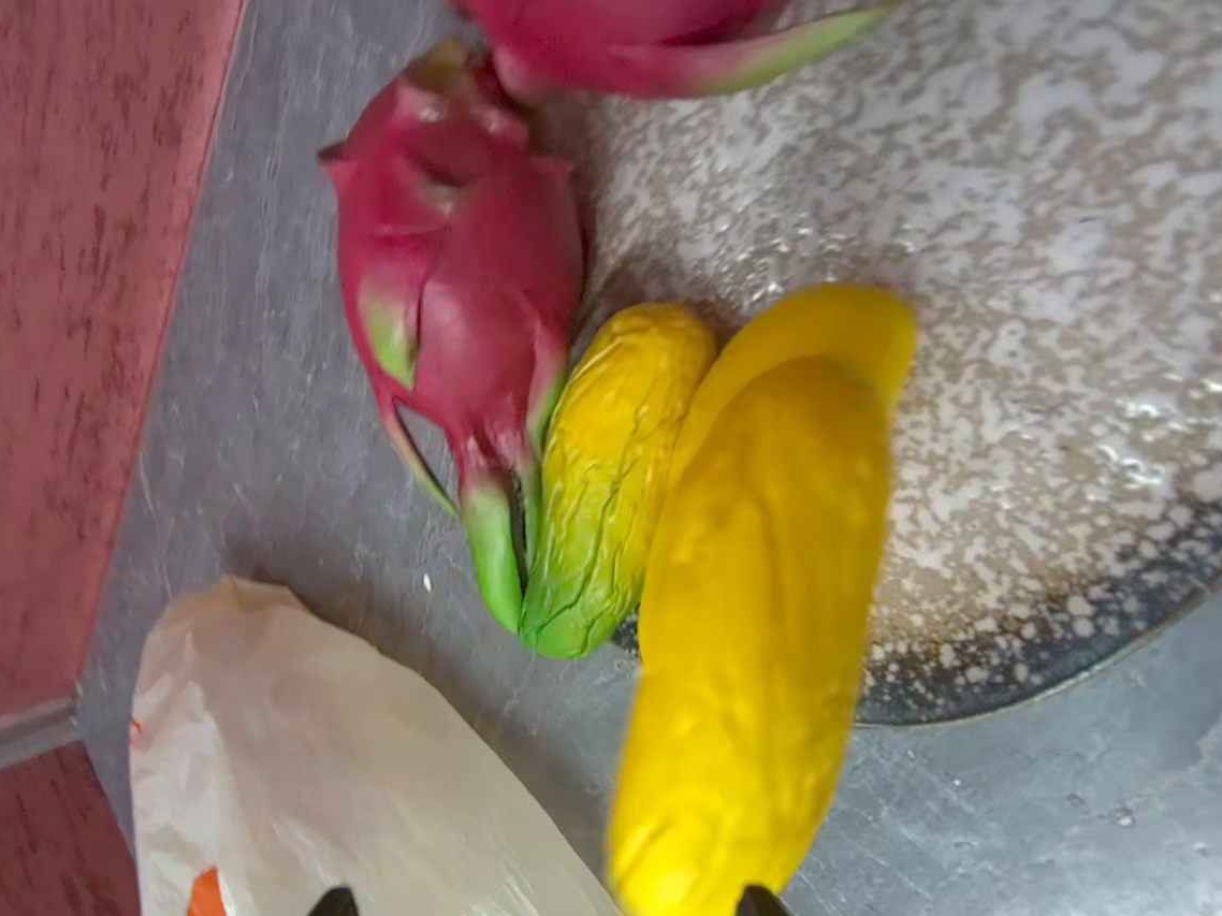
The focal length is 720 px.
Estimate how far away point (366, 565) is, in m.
0.416
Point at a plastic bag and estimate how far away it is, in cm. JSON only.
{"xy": [314, 775], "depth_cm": 32.6}
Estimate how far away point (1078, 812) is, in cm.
20.9
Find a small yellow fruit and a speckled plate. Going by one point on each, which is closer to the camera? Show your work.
Small yellow fruit: at (622, 409), depth ≈ 22.4 cm
Speckled plate: at (1144, 154), depth ≈ 16.7 cm
Comparison: 16.7 < 22.4
Closer: speckled plate
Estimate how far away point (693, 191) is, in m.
0.240
